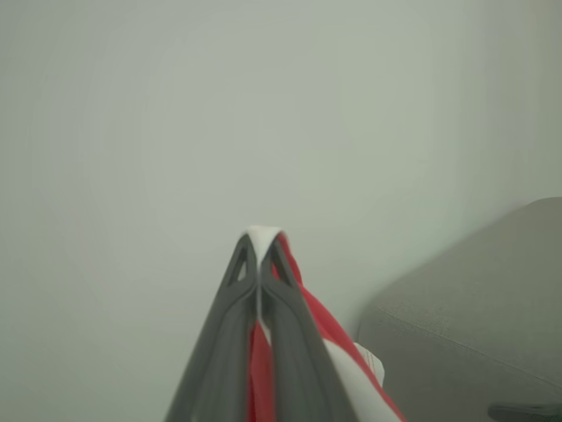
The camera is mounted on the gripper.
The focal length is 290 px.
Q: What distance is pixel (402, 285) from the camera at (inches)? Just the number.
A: 26.8
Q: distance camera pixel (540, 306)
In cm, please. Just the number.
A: 49.7
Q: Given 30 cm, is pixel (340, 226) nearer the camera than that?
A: no
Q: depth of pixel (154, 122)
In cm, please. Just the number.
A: 43.6
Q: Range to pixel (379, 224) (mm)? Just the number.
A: 724
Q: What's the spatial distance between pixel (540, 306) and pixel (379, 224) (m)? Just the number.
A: 0.327
